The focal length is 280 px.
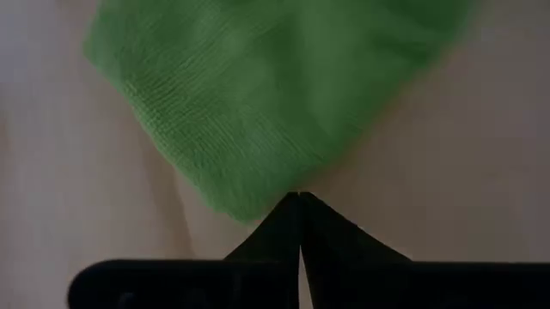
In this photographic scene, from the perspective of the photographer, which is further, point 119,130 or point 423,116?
point 119,130

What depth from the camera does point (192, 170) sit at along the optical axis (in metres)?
0.125

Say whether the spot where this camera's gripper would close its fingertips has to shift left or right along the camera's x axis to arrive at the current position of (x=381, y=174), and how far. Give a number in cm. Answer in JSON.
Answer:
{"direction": "right", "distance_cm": 3.4}

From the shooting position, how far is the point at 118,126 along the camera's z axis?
14.2 centimetres

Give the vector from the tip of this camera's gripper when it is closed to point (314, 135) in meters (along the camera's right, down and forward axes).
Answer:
(0.005, -0.028, 0.006)

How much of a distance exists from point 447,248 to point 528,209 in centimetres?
3.3

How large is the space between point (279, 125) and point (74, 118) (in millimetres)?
114

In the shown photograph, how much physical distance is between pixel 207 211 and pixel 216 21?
85 millimetres

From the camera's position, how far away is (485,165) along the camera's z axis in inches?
4.32

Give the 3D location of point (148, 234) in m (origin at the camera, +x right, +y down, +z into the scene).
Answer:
(-0.063, 0.038, 0.136)

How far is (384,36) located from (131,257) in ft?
0.509

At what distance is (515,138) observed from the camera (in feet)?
0.355

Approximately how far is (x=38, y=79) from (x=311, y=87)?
5.99 inches

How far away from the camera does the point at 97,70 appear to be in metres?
0.146

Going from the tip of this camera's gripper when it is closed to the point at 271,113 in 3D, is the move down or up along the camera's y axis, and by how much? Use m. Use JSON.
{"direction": "up", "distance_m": 0.037}

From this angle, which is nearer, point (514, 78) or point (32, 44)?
point (514, 78)

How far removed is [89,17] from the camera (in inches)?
5.81

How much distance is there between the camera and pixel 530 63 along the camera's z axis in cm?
10.8

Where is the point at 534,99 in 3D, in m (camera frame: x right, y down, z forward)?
(0.100, -0.023, 0.107)

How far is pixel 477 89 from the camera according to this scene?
11.1 cm

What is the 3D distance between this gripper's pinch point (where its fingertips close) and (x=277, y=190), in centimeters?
1.6

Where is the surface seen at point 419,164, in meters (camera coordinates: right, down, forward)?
(0.059, 0.003, 0.114)

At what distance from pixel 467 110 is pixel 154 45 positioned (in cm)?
13.5

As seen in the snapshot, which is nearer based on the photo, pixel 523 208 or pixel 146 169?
pixel 523 208

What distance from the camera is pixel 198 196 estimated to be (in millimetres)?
132
